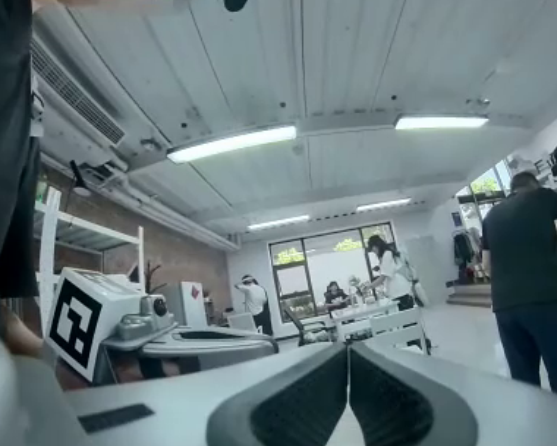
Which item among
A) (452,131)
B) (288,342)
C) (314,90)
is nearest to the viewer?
(314,90)

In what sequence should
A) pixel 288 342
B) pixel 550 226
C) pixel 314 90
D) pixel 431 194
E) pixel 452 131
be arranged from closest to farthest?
pixel 550 226
pixel 314 90
pixel 452 131
pixel 431 194
pixel 288 342

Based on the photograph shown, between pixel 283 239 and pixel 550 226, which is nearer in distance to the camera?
pixel 550 226

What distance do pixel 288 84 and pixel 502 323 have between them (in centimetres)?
234.3

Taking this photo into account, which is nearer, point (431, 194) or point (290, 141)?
point (290, 141)

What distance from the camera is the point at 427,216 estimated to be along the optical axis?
4.635 meters

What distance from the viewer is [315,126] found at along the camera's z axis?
2.203 meters

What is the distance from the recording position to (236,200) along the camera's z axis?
416.7 cm

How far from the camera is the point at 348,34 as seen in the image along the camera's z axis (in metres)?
1.404

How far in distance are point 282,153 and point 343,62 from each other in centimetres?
145.2

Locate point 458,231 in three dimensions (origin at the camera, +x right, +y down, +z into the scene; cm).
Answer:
(442.2, 14.7, 434.3)

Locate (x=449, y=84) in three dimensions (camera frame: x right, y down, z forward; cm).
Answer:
(165.4, -153.6, 167.3)

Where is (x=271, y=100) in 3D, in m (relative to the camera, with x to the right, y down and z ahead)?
(-0.113, -1.181, 2.094)

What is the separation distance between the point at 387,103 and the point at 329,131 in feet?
2.410

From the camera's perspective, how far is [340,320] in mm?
2238

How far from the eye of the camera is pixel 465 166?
337.8cm

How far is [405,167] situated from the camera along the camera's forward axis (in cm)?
345.5

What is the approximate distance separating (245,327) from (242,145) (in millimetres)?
3089

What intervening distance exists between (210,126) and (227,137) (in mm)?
566

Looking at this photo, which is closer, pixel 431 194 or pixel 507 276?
pixel 507 276

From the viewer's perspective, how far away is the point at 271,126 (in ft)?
6.276

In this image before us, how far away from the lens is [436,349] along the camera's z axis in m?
2.023

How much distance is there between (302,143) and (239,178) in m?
1.163
